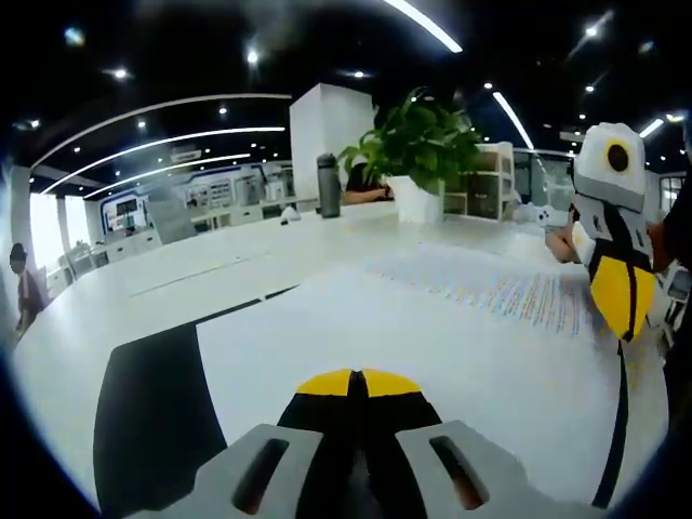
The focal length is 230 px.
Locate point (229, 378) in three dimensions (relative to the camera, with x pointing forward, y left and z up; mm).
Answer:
(115, 78, -73)

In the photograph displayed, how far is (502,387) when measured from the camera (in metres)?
0.092

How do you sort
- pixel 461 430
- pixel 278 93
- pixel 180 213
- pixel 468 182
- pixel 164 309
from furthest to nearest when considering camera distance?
1. pixel 278 93
2. pixel 180 213
3. pixel 468 182
4. pixel 164 309
5. pixel 461 430

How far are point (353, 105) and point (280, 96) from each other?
134.4 centimetres

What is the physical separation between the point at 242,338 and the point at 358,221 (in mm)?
548

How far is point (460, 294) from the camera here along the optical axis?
0.642ft

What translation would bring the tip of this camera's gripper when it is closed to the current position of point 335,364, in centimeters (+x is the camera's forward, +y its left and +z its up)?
(0.6, 0.8, -1.2)

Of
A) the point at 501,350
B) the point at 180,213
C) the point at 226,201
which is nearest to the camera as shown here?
the point at 501,350

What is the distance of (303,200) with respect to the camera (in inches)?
124.14

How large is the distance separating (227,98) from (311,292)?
446.4cm

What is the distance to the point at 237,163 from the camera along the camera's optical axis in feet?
15.715

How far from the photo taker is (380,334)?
0.513ft

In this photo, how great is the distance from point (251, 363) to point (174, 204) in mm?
1791

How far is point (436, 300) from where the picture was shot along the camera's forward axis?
19.2 cm

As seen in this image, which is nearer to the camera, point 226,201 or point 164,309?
point 164,309

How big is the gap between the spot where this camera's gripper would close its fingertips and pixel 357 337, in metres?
0.031

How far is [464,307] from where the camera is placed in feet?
0.568

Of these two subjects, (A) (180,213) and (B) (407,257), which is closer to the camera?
(B) (407,257)

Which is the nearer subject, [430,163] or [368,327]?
[368,327]

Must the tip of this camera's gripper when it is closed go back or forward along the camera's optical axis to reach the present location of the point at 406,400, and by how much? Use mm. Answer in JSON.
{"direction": "back", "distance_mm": 48}

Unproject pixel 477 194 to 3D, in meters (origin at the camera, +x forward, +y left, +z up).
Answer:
(0.592, -0.372, 0.208)

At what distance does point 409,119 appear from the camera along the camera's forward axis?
0.484 m

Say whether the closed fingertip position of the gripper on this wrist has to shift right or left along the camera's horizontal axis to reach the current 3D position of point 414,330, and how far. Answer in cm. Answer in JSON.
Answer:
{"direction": "right", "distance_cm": 4.7}

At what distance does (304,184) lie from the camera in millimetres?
3568

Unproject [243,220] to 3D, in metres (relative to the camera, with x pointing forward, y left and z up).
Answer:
(2.364, 1.246, 0.493)

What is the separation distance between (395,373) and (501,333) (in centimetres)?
8.4

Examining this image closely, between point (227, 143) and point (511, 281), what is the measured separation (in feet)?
19.594
